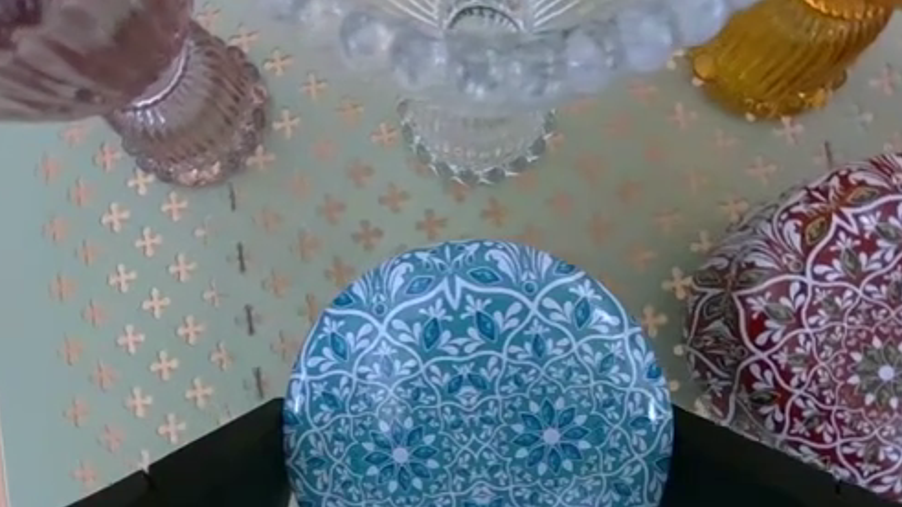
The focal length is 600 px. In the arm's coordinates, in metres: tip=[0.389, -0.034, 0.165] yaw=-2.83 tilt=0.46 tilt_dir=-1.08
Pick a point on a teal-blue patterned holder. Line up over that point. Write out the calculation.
Teal-blue patterned holder: at (482, 416)
Spot straight below the gripper: (466, 425)
Gap right in the picture ≈ 0.003 m
Gap up in the picture ≈ 0.002 m
Picture right, in the arm's axes = (cos(yaw), sin(yaw)) = (cos(-2.83), sin(-2.83)) = (-0.952, -0.307)
Picture up, in the arm's axes = (-sin(yaw), cos(yaw)) = (0.307, -0.952)
Move = gap right × picture right + gap up × picture up = 0.003 × (-0.952, -0.307) + 0.002 × (0.307, -0.952) = (-0.002, -0.003) m
New position = tip + move = (0.389, -0.034) + (-0.002, -0.003) = (0.387, -0.037) m
Length of the move = √((-0.002)² + (-0.003)²) = 0.004 m
Already lined up (within 0.02 m)? 0.004 < 0.02, so yes
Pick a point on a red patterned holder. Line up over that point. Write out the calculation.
Red patterned holder: at (866, 326)
Spot straight below the gripper: (466, 425)
Gap right in the picture ≈ 0.068 m
Gap up in the picture ≈ 0.017 m
Picture right, in the arm's axes = (cos(yaw), sin(yaw)) = (cos(-2.83), sin(-2.83)) = (-0.952, -0.307)
Picture up, in the arm's axes = (-sin(yaw), cos(yaw)) = (0.307, -0.952)
Move = gap right × picture right + gap up × picture up = 0.068 × (-0.952, -0.307) + 0.017 × (0.307, -0.952) = (-0.060, -0.037) m
New position = tip + move = (0.389, -0.034) + (-0.060, -0.037) = (0.329, -0.071) m
Length of the move = √((-0.060)² + (-0.037)²) = 0.070 m
Already lined up (within 0.02 m)? 0.070 ≥ 0.02, so no
